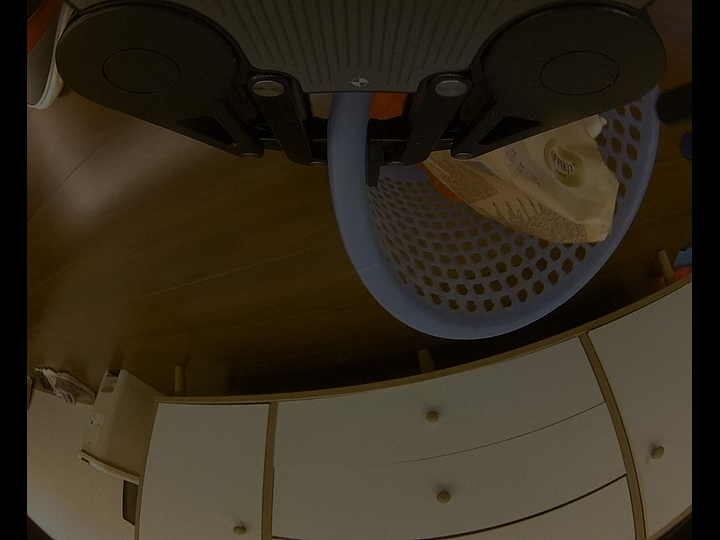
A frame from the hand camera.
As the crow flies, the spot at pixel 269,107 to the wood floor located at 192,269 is 56.4 centimeters.
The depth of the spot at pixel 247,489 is 45.2 centimeters.
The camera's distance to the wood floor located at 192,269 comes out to 51.5 centimeters.
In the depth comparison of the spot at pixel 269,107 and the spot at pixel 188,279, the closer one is the spot at pixel 269,107.
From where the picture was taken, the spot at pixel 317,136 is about 8.8 centimeters away.
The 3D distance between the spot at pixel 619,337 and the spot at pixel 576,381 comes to 12.3 centimeters.
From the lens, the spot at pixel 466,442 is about 45.1 centimeters away.
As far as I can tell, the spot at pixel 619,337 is 42.7 centimeters from the camera.
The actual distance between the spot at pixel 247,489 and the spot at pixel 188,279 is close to 45.4 centimeters.
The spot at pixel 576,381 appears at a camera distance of 42.5 centimeters.
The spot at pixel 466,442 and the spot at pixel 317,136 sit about 54.1 centimeters from each other.
